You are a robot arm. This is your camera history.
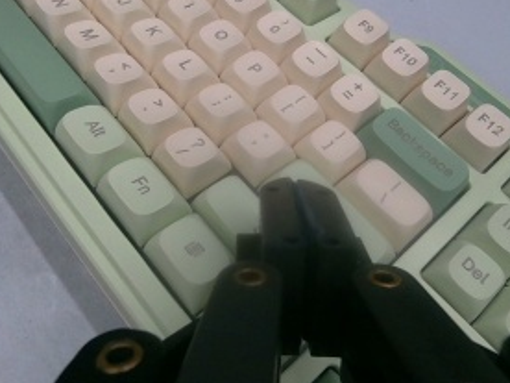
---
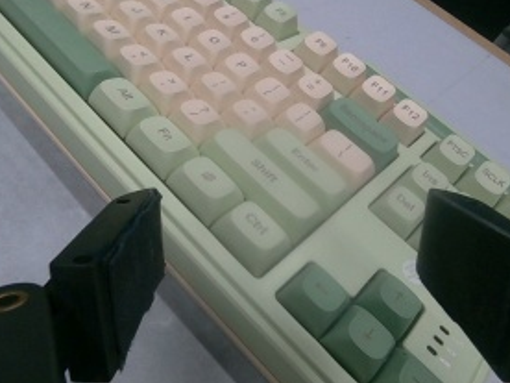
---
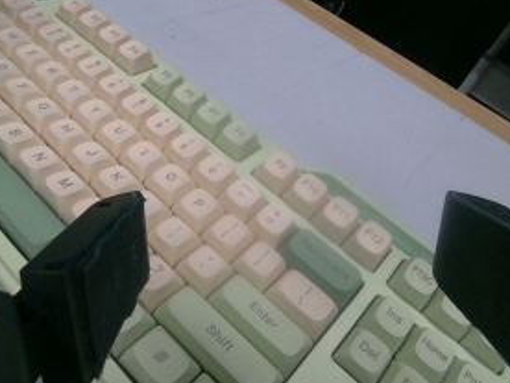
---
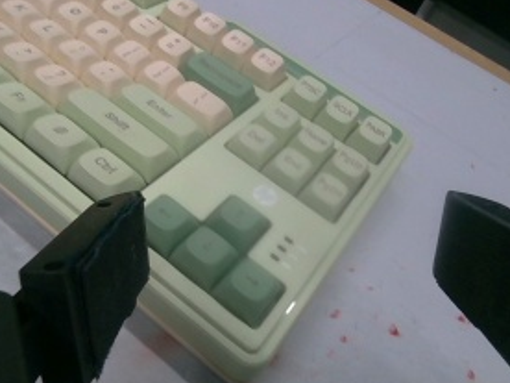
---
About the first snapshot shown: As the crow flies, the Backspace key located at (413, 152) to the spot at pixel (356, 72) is 3.9 cm.
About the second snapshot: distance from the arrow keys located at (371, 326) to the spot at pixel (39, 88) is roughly 14.6 cm
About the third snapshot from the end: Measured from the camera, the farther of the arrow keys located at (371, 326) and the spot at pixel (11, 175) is the spot at pixel (11, 175).
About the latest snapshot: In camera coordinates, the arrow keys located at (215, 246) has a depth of 13.7 cm.
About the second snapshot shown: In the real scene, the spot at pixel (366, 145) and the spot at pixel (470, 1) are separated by 163.7 cm, point to point.
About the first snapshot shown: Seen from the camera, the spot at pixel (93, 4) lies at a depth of 14.8 cm.
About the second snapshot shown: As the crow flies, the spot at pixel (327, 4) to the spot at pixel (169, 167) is 25.6 cm.
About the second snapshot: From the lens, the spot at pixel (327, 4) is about 33.2 cm away.
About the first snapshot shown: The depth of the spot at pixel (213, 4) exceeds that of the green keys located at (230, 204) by 4.5 cm.
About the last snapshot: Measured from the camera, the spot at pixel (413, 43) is 37.3 cm away.
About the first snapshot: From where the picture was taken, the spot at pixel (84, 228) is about 11.0 cm away.
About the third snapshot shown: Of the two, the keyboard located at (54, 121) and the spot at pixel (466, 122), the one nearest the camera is the keyboard located at (54, 121).
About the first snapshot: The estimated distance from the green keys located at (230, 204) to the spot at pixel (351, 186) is 3.8 cm.
